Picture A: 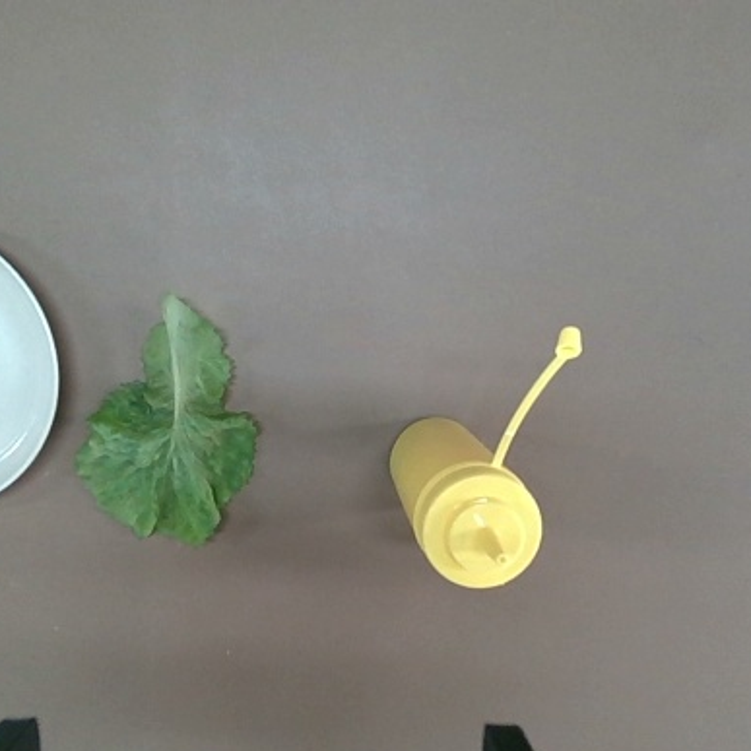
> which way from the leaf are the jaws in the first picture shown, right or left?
Right
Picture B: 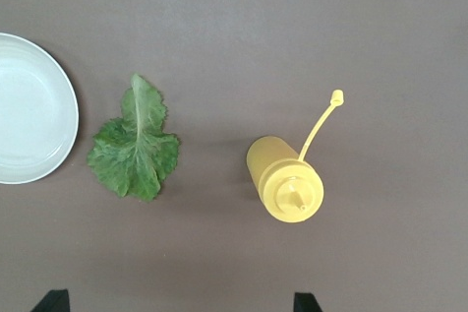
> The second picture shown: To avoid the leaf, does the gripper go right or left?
Right
